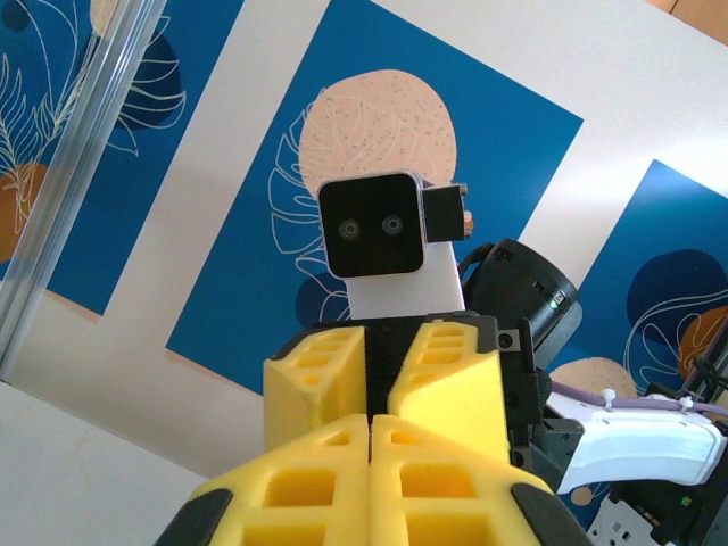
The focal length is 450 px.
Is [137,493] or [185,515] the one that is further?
[137,493]

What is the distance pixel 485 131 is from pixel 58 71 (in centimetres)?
58.9

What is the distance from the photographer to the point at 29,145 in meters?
0.59

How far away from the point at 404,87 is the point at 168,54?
1.156 feet

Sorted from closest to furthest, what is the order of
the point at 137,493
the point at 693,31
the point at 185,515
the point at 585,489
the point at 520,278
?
the point at 185,515, the point at 520,278, the point at 137,493, the point at 693,31, the point at 585,489

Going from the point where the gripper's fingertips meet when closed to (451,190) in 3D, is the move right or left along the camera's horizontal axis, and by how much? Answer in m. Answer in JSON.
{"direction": "right", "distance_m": 0.032}

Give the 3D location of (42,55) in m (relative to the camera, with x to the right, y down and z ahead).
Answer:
(-0.393, -0.265, 0.541)

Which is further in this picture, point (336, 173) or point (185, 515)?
point (336, 173)

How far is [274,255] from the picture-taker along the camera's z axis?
697mm

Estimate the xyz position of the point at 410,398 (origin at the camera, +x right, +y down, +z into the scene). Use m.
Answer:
(0.010, 0.028, 0.098)

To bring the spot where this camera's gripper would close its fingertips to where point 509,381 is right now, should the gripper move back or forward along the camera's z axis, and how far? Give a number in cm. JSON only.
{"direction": "forward", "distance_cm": 9.8}

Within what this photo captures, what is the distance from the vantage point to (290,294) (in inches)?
27.74

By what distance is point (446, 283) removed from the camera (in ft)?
0.62

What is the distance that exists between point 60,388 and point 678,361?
1008mm

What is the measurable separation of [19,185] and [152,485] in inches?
17.75

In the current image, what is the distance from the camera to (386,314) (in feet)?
0.65

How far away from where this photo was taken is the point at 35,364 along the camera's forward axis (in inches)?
28.41

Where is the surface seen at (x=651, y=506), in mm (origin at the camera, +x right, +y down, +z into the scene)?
(264, 216, 408)

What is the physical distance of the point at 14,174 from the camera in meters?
0.59

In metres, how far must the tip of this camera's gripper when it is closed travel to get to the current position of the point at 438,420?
0.02

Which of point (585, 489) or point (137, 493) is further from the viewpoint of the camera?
point (585, 489)

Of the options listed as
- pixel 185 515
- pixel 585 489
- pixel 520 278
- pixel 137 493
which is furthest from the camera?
pixel 585 489

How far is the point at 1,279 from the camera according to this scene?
2.181 feet

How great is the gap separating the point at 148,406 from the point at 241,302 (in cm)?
23.8

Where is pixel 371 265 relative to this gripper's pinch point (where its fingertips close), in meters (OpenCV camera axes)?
(0.001, -0.038, 0.094)

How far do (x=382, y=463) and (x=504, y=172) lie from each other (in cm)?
66.8

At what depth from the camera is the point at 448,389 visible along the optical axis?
10.5 centimetres
